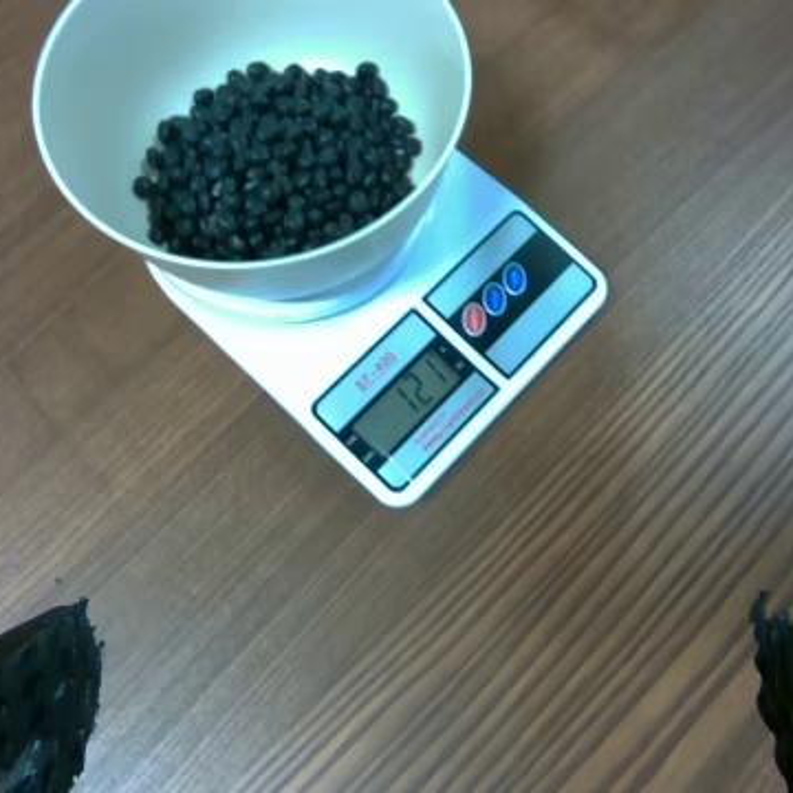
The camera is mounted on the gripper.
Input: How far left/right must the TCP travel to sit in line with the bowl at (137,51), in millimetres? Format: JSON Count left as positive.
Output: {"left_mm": 135}
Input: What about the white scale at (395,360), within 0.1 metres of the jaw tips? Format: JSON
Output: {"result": false}
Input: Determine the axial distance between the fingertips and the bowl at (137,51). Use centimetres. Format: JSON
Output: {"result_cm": 27.5}
